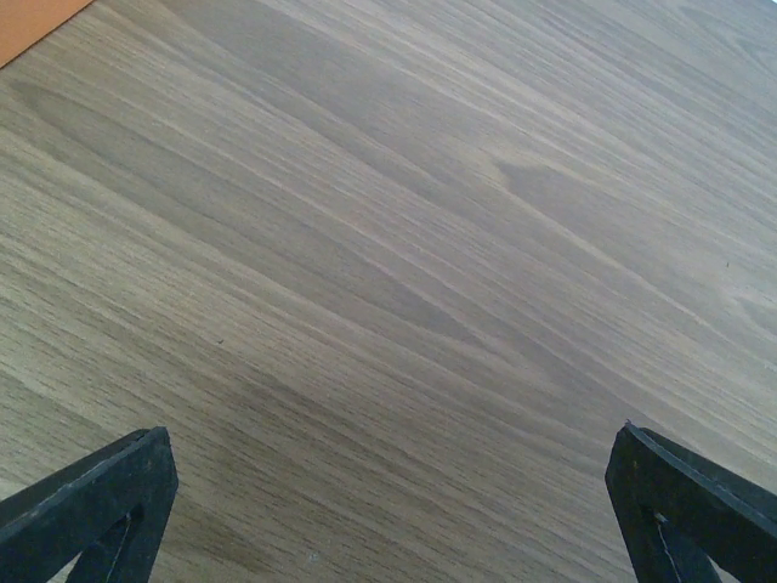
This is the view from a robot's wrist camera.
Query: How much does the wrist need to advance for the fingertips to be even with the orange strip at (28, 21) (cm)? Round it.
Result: 10
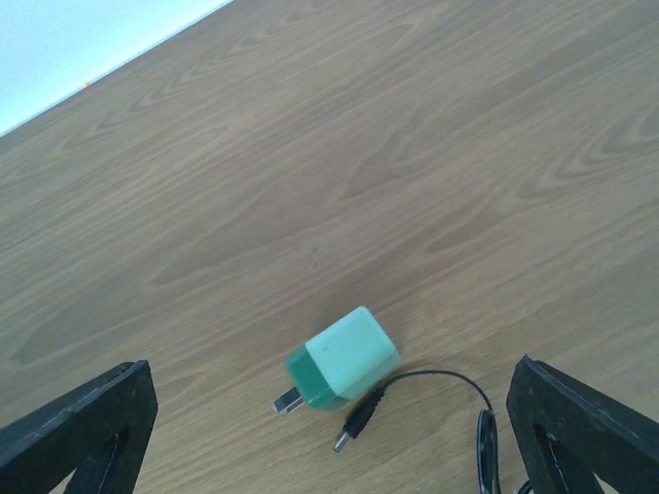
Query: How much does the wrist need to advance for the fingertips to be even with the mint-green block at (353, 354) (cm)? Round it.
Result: 6
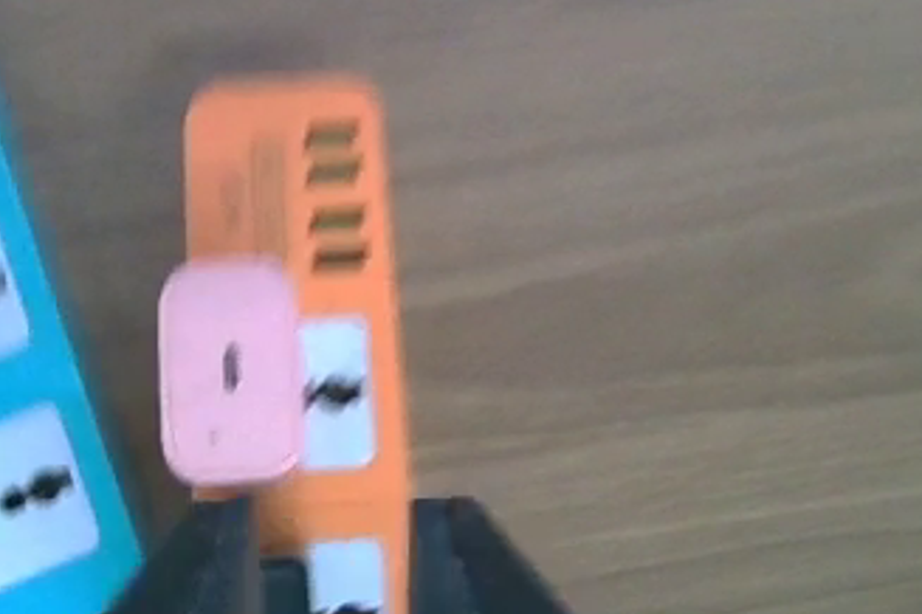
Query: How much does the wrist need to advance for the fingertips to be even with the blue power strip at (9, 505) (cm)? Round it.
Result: 12
